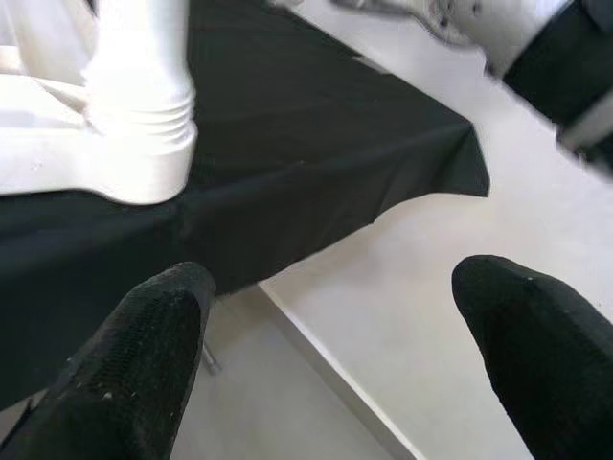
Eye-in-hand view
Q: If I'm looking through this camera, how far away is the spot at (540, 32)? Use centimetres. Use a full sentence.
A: The spot at (540, 32) lies at roughly 16.5 cm from the camera.
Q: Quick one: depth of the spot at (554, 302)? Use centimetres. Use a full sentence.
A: The depth of the spot at (554, 302) is 7.2 cm.
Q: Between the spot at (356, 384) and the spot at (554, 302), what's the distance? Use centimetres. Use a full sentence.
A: The estimated distance from the spot at (554, 302) to the spot at (356, 384) is 89.2 cm.
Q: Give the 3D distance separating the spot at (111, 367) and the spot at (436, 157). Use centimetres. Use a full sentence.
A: A string stretched from the spot at (111, 367) to the spot at (436, 157) would measure 49.3 cm.
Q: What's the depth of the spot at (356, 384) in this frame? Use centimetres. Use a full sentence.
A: The distance between the lens and the spot at (356, 384) is 89.3 cm.
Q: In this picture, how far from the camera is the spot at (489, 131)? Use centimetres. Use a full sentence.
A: Along the camera's viewing axis, the spot at (489, 131) is 53.3 cm out.
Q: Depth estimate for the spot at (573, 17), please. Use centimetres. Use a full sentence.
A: Measured from the camera, the spot at (573, 17) is 15.9 cm away.
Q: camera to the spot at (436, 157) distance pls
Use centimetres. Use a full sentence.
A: As far as I can tell, the spot at (436, 157) is 50.0 cm from the camera.
